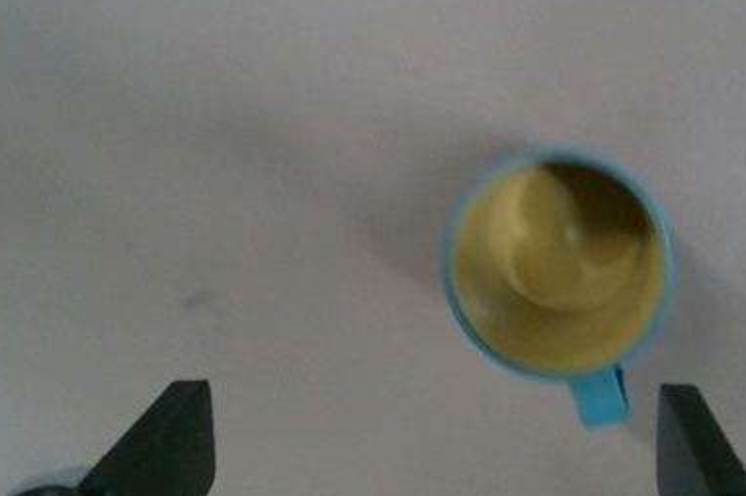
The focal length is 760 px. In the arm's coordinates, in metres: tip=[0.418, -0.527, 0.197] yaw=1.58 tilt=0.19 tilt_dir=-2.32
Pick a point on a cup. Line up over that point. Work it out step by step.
Cup: pixel (557, 254)
Spot straight below the gripper: (520, 292)
Error right in the picture ~ 0.017 m
Error up in the picture ~ 0.017 m
Picture right, in the arm's axes = (cos(yaw), sin(yaw)) = (cos(1.58), sin(1.58)) = (-0.009, 1.000)
Picture up, in the arm's axes = (-sin(yaw), cos(yaw)) = (-1.000, -0.009)
Move = error right * picture right + error up * picture up = 0.017 * (-0.009, 1.000) + 0.017 * (-1.000, -0.009) = (-0.017, 0.017) m
New position = tip + move = (0.418, -0.527) + (-0.017, 0.017) = (0.401, -0.510) m
Distance to move = sqrt((-0.017)**2 + 0.017**2) = 0.024 m
Lined up before moving (within 0.02 m)? 0.024 >= 0.02, so no
